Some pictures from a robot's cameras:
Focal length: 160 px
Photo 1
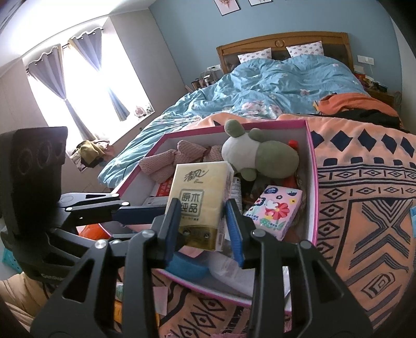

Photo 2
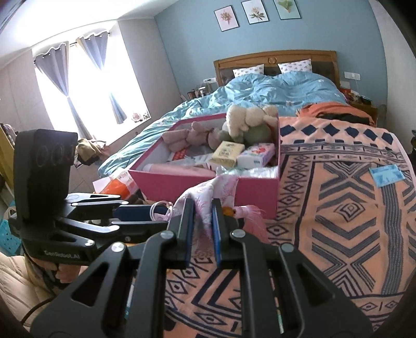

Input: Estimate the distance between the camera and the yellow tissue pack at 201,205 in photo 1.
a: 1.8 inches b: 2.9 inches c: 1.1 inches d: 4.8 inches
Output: d: 4.8 inches
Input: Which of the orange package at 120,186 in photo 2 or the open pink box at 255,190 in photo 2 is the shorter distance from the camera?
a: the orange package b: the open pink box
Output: b: the open pink box
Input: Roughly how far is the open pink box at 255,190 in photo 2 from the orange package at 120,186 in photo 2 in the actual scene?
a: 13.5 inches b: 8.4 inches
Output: a: 13.5 inches
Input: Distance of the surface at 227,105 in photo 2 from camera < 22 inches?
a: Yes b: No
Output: b: No
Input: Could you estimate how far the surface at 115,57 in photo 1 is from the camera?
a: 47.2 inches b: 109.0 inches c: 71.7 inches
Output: c: 71.7 inches
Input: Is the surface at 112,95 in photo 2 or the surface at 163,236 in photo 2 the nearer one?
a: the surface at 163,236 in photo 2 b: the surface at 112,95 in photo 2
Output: a: the surface at 163,236 in photo 2
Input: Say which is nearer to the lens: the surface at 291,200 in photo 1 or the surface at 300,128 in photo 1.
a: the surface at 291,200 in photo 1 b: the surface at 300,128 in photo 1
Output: a: the surface at 291,200 in photo 1
